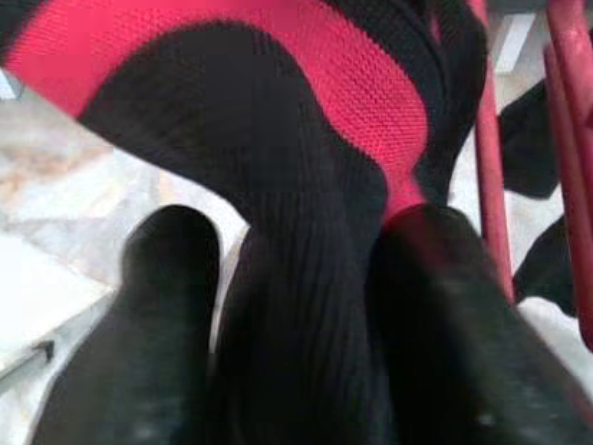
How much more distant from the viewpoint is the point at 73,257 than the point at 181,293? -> 79.7 cm
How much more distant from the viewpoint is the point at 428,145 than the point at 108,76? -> 2.0 cm
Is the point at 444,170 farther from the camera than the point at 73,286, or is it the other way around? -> the point at 73,286
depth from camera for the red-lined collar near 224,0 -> 7.6 cm
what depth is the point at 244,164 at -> 7.0 cm
